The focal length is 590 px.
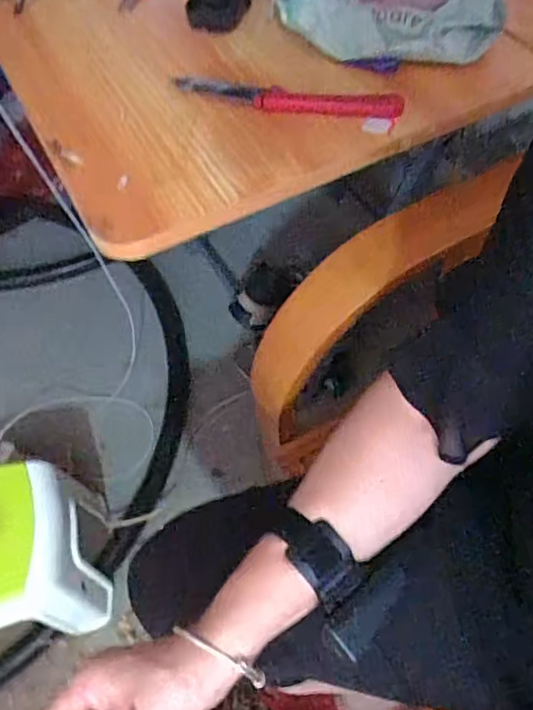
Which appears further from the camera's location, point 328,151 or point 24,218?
point 24,218

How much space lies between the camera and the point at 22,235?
4.724 feet

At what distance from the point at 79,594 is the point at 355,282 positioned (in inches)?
23.51

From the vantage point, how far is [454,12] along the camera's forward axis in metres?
0.516

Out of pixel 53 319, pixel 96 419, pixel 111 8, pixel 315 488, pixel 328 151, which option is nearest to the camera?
pixel 315 488

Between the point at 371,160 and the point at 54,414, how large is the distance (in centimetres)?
81.8

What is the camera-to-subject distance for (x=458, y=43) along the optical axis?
513 mm

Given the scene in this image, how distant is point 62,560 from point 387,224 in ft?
2.039

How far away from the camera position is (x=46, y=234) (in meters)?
1.461

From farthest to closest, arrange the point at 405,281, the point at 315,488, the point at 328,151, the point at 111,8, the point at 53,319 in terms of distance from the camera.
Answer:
the point at 53,319 > the point at 111,8 > the point at 405,281 > the point at 328,151 > the point at 315,488

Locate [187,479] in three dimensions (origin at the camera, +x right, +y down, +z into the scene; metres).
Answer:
(-0.135, 0.215, 1.007)

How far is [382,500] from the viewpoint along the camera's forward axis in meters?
0.398

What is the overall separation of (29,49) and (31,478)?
552 millimetres

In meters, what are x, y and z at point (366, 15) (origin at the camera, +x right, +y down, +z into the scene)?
(0.088, -0.299, 0.521)

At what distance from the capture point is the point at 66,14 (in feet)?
2.119

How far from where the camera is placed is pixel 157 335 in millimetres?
1137

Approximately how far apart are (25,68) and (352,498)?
588mm

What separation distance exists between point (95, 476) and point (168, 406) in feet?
0.642

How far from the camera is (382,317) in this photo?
56.3cm

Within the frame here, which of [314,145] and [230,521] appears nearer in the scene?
[314,145]

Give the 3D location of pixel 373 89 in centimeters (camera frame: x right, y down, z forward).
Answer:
(9.1, -22.4, 49.8)

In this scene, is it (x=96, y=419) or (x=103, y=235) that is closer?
(x=103, y=235)

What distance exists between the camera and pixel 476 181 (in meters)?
0.553
